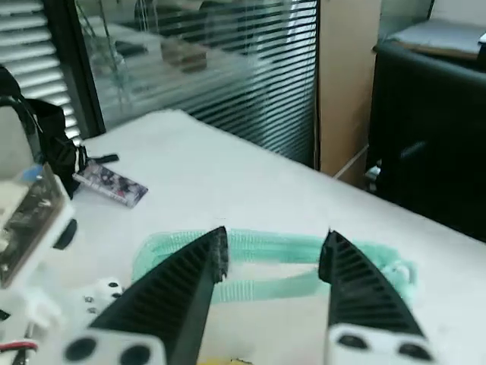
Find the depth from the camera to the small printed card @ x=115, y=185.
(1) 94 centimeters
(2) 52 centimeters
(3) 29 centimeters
2

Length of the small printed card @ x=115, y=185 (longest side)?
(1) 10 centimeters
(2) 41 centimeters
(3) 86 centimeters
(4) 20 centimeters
1

